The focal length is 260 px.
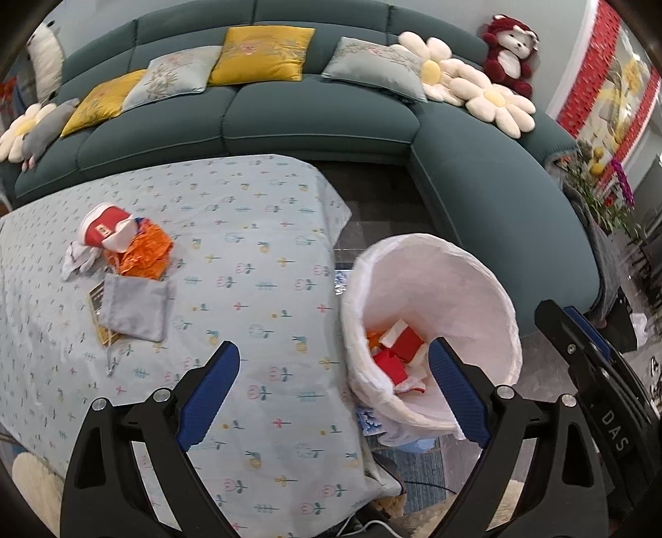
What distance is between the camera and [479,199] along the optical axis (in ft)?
1.827

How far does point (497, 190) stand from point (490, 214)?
11.5 cm

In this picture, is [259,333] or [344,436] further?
[259,333]

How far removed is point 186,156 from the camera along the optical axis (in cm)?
72.5

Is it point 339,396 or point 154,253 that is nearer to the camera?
point 339,396

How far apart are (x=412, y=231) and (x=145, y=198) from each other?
92.6cm

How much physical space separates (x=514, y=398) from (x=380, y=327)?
40.3 cm

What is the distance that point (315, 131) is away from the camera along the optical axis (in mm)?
762

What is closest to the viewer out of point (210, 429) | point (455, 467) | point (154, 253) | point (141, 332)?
point (210, 429)

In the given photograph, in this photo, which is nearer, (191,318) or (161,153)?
(191,318)

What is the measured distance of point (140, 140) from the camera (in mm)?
627

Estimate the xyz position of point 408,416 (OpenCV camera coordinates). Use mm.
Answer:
(73, 139, 205)

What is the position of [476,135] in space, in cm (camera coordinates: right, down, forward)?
(55.3, -51.3, 76.4)

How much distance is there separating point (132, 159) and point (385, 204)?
1.055 metres

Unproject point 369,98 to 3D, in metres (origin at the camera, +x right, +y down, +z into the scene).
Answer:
(0.138, -0.630, 0.786)

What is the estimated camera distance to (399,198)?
3.617ft

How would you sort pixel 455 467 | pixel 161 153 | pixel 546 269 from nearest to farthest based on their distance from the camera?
pixel 546 269 < pixel 455 467 < pixel 161 153

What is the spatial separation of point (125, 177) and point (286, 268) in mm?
432

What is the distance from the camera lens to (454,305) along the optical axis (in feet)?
1.267

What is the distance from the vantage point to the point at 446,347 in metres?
0.098

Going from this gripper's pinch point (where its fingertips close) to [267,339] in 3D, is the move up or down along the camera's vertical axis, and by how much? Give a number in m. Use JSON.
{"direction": "down", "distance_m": 0.040}

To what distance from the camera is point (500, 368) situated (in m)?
0.264

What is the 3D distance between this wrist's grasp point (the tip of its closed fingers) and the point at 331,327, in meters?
0.145

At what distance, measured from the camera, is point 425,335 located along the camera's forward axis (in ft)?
1.489

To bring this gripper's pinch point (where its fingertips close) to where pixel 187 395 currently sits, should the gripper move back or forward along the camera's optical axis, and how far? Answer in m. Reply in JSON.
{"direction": "back", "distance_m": 0.062}

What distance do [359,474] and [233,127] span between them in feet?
2.994

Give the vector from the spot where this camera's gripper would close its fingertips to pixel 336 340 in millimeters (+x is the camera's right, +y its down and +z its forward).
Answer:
(5, 42, 134)
